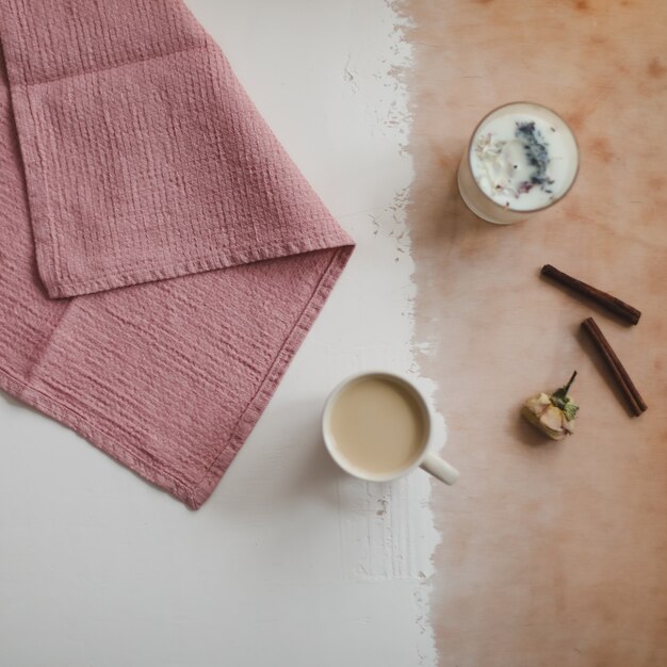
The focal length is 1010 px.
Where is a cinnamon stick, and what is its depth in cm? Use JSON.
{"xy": [615, 367], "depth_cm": 79.9}
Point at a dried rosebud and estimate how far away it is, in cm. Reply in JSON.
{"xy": [552, 411], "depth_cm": 78.4}
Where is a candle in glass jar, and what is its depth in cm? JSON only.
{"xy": [518, 163], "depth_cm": 76.4}
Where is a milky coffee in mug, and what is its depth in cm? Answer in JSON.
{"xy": [381, 428], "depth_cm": 75.9}
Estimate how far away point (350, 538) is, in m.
0.80
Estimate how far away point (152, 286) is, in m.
0.80
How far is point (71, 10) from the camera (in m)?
0.78
